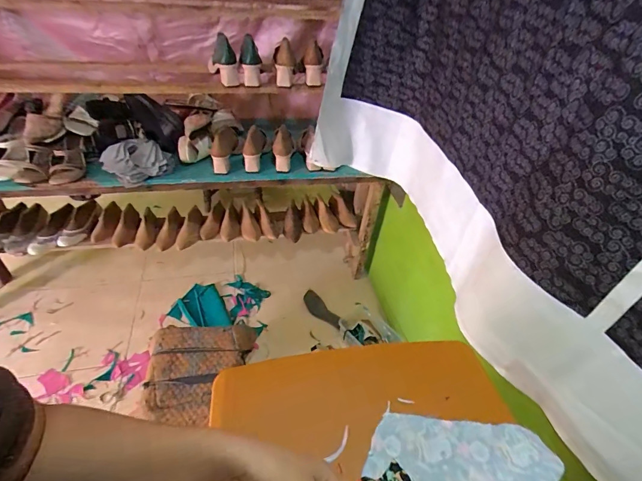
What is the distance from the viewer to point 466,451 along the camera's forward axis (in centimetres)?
53.6

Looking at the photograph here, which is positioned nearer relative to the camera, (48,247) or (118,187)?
(118,187)

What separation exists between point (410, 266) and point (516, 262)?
0.78 metres

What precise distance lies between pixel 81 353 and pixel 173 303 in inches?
13.72

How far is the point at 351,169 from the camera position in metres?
1.21

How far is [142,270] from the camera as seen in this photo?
1.53 metres

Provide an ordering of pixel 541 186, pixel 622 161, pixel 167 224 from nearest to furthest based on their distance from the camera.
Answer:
pixel 622 161 < pixel 541 186 < pixel 167 224

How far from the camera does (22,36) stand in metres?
1.10

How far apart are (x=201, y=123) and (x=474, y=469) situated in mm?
1110

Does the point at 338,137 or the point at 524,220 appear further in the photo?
the point at 338,137

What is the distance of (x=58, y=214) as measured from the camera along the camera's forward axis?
4.801ft

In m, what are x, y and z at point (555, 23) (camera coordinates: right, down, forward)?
(0.381, -0.354, 0.582)

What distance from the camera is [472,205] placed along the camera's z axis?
821mm

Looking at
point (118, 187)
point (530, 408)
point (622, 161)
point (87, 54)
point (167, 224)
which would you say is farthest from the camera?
point (167, 224)

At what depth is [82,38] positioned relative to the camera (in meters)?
1.18

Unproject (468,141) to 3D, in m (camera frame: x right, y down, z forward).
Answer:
(0.350, -0.236, 0.852)

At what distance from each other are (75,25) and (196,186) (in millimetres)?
613

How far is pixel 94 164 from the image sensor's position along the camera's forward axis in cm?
111.6

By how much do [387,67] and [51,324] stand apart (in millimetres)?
1537

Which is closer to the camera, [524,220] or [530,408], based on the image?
[524,220]

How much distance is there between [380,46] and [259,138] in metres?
0.46

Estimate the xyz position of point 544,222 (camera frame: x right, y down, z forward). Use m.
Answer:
(0.363, -0.029, 0.580)

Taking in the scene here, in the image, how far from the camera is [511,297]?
0.70 meters
